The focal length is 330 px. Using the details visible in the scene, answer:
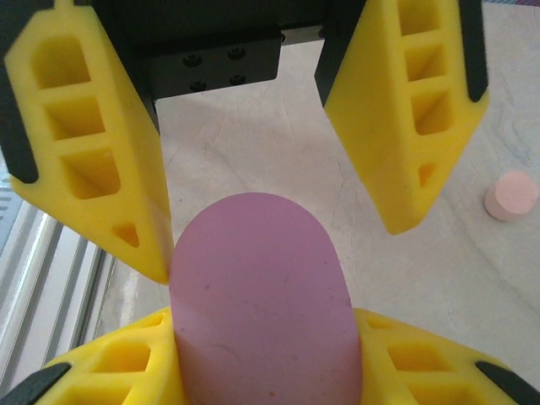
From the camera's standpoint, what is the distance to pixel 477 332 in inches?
12.39

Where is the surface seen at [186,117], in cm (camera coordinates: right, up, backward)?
(-9.9, 10.6, -40.8)

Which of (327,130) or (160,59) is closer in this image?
(160,59)

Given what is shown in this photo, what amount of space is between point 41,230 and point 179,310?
0.335m

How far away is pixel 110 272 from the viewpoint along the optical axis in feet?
1.051

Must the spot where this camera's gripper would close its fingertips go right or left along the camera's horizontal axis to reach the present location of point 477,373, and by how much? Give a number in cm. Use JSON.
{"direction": "right", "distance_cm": 3.6}

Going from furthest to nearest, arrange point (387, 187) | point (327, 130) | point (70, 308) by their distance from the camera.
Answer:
point (327, 130), point (70, 308), point (387, 187)

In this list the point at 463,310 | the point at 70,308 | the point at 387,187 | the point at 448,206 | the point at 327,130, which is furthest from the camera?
the point at 327,130

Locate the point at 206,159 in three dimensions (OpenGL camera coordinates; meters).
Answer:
(-0.069, 0.052, -0.384)

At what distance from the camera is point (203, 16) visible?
10.2cm

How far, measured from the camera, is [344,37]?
0.317ft

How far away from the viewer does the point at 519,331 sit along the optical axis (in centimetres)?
31.8

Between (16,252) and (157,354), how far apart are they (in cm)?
34.1

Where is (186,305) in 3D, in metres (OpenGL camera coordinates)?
(-0.018, -0.022, -0.073)

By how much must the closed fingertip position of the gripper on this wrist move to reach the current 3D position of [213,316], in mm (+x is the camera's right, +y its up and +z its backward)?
(-13, 11, 22)

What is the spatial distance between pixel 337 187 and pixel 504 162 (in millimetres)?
217

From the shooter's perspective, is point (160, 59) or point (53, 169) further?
point (160, 59)

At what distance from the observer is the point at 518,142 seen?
421 mm

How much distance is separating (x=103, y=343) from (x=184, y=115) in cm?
37.3

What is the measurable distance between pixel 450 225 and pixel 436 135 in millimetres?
328

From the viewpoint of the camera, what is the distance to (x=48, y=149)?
0.070 meters

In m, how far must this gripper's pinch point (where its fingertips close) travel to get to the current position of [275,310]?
0.025

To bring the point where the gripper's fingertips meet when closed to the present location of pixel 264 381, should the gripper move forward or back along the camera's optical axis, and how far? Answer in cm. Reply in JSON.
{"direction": "back", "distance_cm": 2.6}

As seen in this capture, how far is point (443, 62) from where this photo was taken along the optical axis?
0.261ft

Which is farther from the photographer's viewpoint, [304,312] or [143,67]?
[143,67]

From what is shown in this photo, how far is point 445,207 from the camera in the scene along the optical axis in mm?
373

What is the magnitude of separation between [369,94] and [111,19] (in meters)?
0.071
